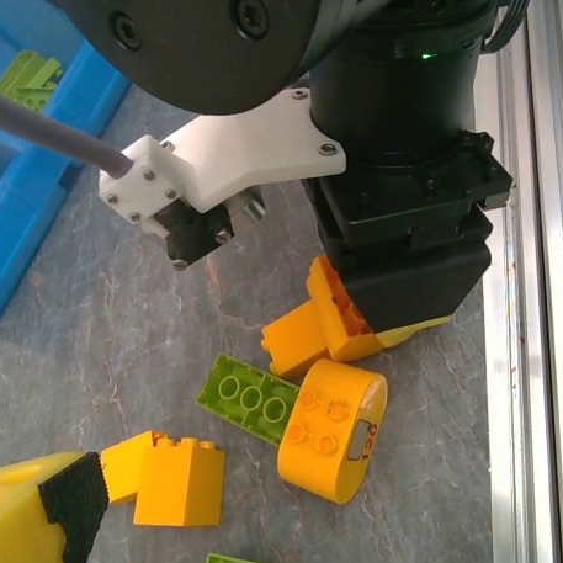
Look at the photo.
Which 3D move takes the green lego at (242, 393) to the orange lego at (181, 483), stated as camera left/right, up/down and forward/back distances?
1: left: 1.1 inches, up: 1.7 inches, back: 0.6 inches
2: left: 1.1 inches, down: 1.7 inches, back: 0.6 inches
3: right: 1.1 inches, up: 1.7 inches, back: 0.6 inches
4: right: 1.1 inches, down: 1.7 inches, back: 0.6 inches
2
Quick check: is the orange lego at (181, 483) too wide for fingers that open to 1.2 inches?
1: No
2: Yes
2
